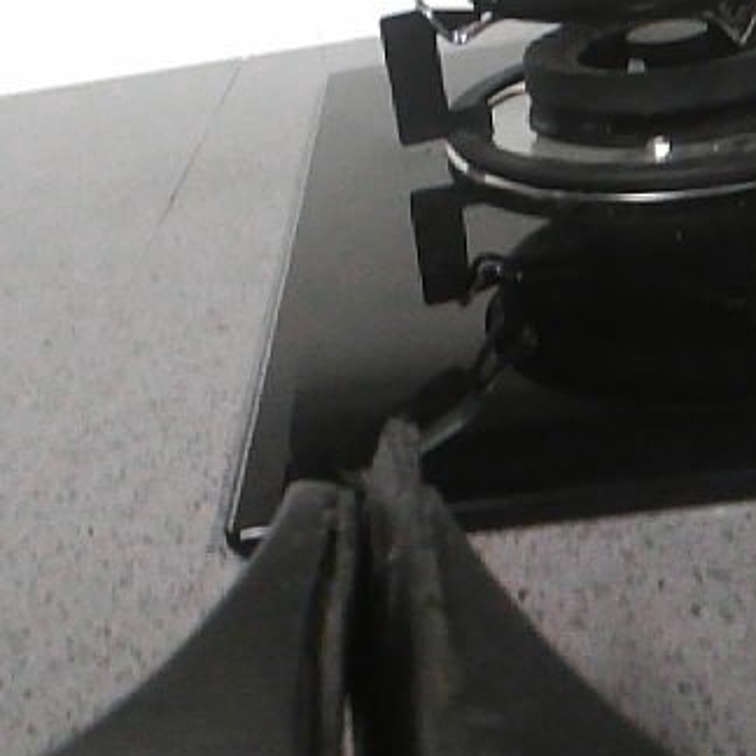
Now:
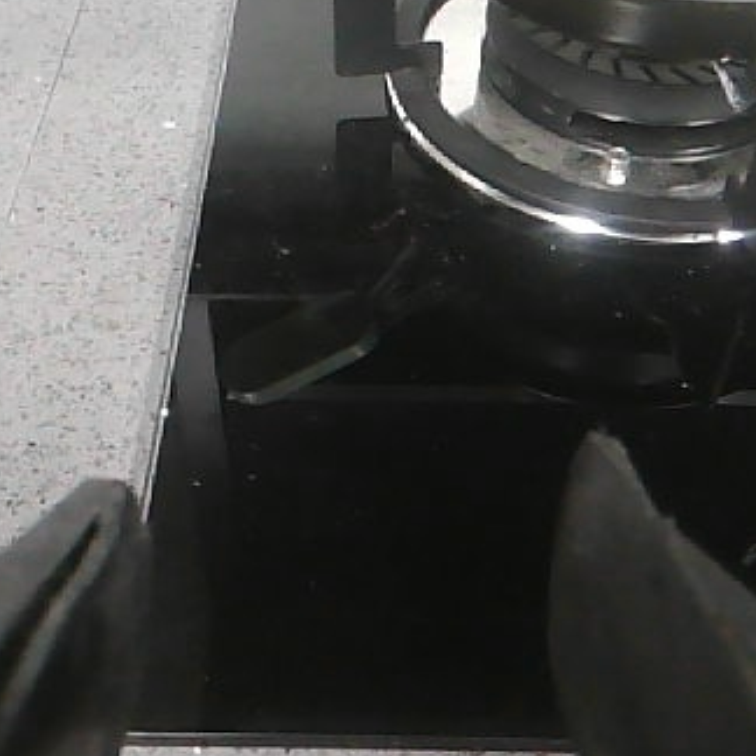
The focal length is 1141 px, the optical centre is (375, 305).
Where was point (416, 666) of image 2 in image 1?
[522, 471]
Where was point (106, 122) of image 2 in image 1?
[210, 225]
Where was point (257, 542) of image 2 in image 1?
[363, 422]
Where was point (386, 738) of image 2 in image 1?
[500, 521]
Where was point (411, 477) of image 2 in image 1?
[502, 362]
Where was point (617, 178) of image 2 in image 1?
[661, 157]
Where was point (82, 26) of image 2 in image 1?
[187, 181]
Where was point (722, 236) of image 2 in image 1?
out of view
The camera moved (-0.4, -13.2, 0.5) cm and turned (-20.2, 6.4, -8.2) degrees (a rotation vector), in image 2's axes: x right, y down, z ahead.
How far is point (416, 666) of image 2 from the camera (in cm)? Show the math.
In image 1: (522, 471)
Lens distortion: small
With the camera's turn undone = (522, 471) rotated by (20.2, -6.4, 8.2) degrees = (398, 76)
Shift in y = 76 - 666 = -590 px
Pixels from centre = 76 - 305 = -229 px
Depth = (focal length * move down - pixels from centre * move ahead) / shift = (1141 * (-13.2) - (-229) * 0.5) / (-590) = (-15061.2 - (-114.5)) / (-590) = -14946.7 / (-590) = 25.3 cm
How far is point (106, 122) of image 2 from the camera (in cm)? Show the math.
In image 1: (210, 225)
Lens distortion: small
With the camera's turn undone = (210, 225) rotated by (20.2, -6.4, 8.2) degrees = (99, -251)
Shift in y = -251 - 122 = -373 px
Pixels from centre = -251 - 305 = -556 px
Depth = (focal length * move down - pixels from centre * move ahead) / shift = (1141 * (-13.2) - (-556) * 0.5) / (-373) = (-15061.2 - (-278)) / (-373) = -14783.2 / (-373) = 39.6 cm
